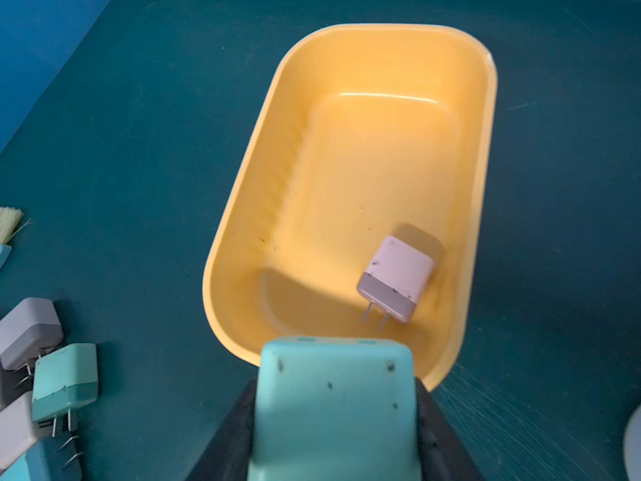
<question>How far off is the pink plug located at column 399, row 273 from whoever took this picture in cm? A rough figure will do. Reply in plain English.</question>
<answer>I'd estimate 22 cm.</answer>
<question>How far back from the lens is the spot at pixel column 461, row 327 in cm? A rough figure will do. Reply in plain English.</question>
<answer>It's roughly 17 cm from the lens.</answer>
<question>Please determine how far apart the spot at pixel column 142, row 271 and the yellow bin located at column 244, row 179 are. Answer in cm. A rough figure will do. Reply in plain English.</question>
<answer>About 15 cm, straight-line.</answer>
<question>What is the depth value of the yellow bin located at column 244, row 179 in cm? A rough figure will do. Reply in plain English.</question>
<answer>That's 23 cm.</answer>
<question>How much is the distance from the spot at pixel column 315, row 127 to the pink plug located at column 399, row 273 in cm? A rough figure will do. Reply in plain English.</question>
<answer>About 16 cm, straight-line.</answer>
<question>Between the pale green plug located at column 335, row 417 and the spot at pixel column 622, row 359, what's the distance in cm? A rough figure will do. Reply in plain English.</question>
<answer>Best guess: 23 cm.</answer>
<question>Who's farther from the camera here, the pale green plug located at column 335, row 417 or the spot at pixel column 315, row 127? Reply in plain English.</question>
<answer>The farther one is the spot at pixel column 315, row 127.</answer>
